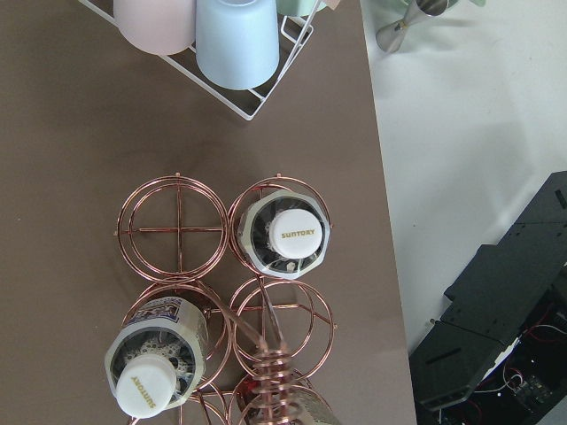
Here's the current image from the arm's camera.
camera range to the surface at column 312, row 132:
479 millimeters
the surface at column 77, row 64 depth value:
428 millimeters
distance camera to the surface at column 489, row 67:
657 millimeters
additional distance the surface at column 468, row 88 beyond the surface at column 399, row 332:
158 millimeters
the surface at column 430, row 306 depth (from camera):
605 millimeters
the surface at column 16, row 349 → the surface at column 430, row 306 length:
519 millimeters
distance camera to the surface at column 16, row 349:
403 millimeters
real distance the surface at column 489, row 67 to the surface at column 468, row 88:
54 millimeters
